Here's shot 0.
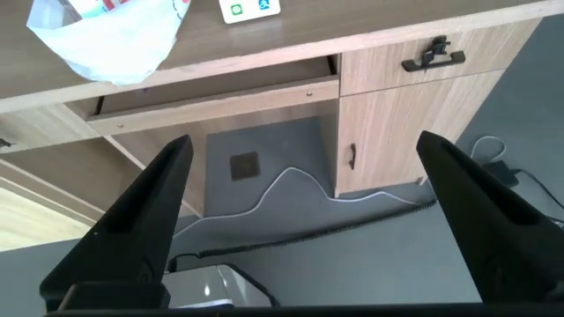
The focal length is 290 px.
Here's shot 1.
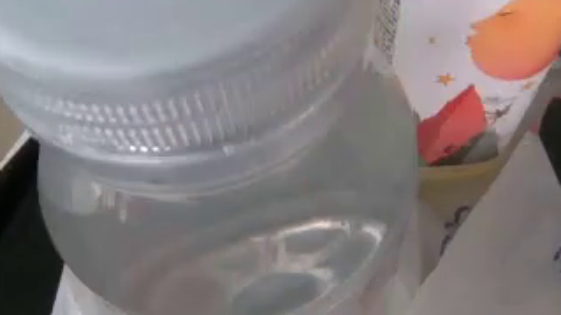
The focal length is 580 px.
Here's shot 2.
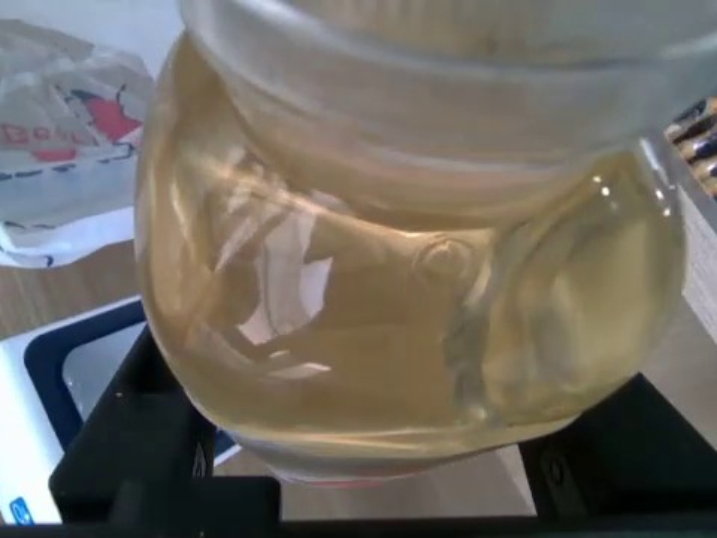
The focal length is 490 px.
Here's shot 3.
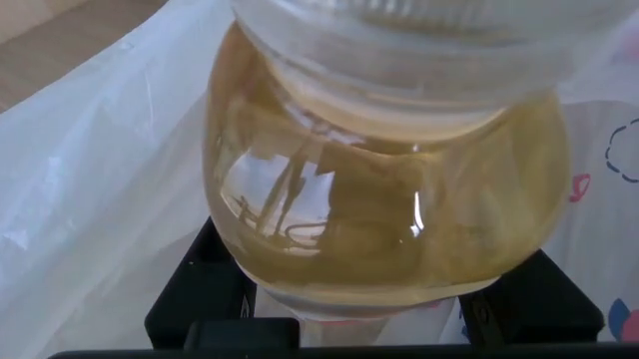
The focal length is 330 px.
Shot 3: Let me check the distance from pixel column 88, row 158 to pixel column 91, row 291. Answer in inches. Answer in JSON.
{"value_in": 4.6}

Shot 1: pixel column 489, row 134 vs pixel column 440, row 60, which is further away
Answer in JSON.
{"value": "pixel column 489, row 134"}

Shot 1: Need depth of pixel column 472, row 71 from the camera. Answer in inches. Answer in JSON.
{"value_in": 7.1}

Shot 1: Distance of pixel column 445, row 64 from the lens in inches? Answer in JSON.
{"value_in": 7.1}

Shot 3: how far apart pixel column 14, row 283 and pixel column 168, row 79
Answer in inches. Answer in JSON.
{"value_in": 7.7}

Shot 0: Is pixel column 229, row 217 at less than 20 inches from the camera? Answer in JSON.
{"value": false}

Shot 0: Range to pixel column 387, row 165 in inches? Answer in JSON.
{"value_in": 32.5}

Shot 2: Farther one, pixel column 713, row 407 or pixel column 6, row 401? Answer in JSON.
{"value": "pixel column 713, row 407"}

